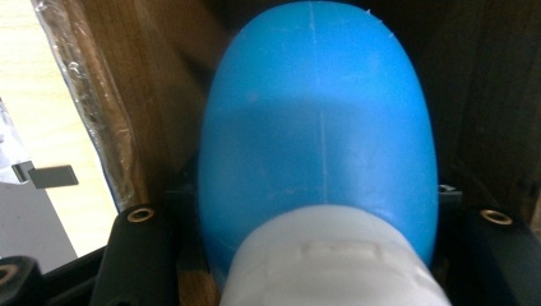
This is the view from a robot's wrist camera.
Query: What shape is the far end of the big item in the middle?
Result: Rounded, like a dome
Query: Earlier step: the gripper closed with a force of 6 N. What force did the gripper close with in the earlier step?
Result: 6 N
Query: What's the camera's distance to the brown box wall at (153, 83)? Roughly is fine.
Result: 79 mm.
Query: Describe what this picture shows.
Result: A blue plastic item with a white part nearest the camera sits between black gripper parts, with brown wood-like surfaces around it.
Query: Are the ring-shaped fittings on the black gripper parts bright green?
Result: No, the ring-shaped fittings are a brassy gold colour.
